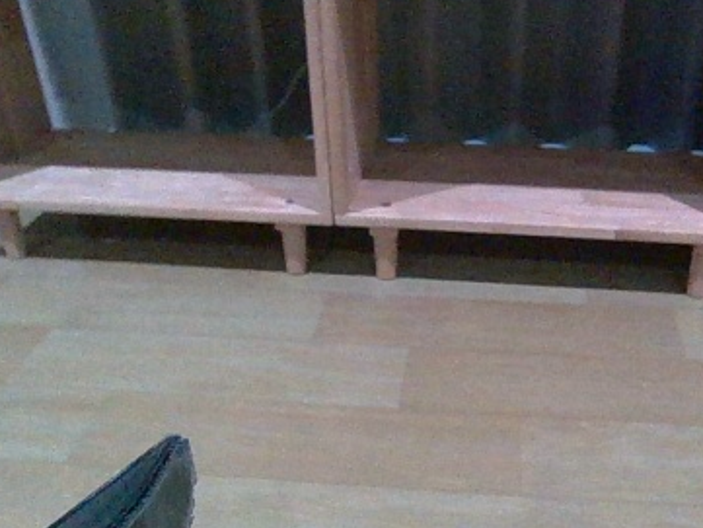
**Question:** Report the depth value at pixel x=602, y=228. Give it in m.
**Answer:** 1.088 m

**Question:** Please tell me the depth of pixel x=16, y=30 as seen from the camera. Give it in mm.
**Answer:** 1316 mm

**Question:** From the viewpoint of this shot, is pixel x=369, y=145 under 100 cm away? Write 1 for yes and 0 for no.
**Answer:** 0

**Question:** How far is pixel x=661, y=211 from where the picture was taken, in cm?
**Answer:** 112.0 cm

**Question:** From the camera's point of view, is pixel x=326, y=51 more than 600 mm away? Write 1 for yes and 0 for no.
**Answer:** 1

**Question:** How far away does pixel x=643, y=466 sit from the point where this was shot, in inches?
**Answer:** 31.8 in

